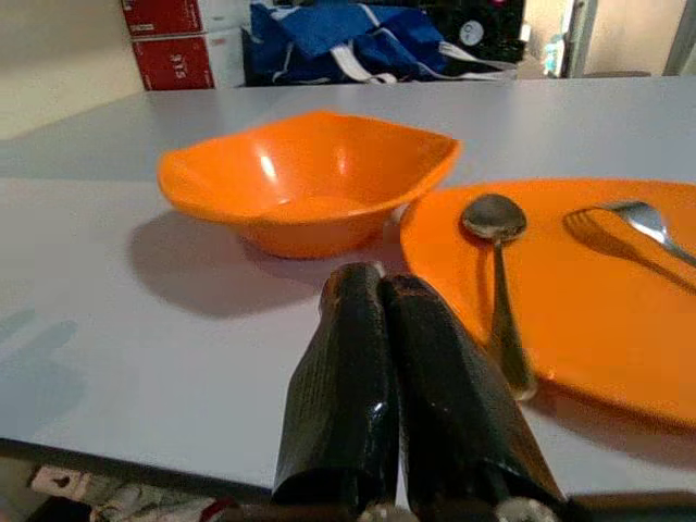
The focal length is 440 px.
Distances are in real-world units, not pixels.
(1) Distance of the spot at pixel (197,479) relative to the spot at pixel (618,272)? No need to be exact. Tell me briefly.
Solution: It comes to 0.24m.
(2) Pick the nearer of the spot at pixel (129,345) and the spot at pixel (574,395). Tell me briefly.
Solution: Going with the spot at pixel (574,395).
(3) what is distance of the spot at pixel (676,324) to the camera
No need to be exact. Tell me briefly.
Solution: The depth is 0.21m.
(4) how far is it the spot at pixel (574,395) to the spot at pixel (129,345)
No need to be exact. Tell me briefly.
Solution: I'd say 0.21m.
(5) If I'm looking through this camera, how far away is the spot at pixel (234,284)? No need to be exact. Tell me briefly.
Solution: The camera is 0.26m from the spot at pixel (234,284).
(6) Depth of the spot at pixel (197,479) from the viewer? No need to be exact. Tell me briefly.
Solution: I'd estimate 0.17m.
